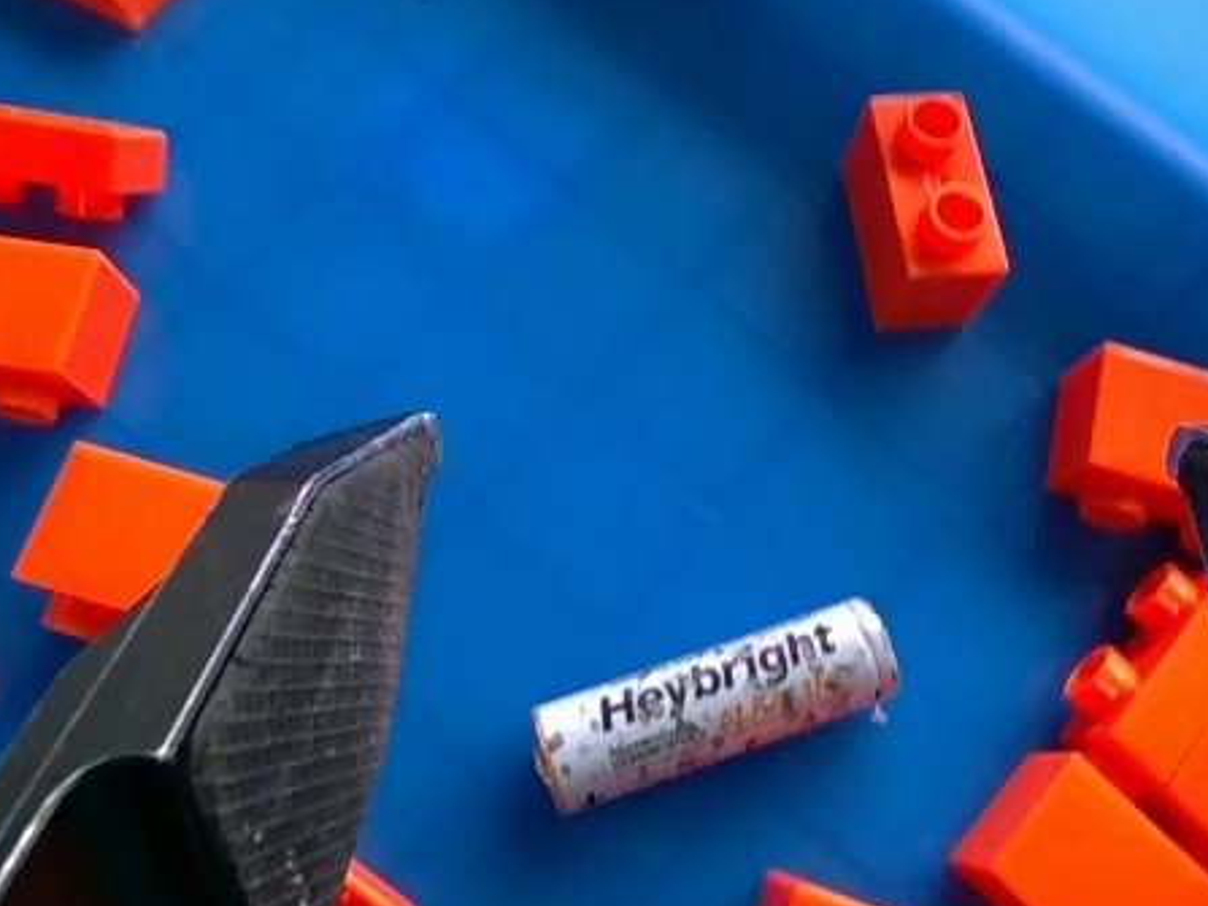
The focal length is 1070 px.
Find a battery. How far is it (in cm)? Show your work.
Pixel: (679, 715)
Opposite edges: (536, 765), (891, 643)
Size in pixels = √((891 - 536)² + (765 - 643)²) = 375 px
Physical size ≈ 4.6 cm
Distance = focal length · physical size / size in pixels = 1070 · 4.6 / 375 = 13.1 cm
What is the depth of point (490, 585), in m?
0.146
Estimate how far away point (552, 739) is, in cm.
12.7
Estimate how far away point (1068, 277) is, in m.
0.167
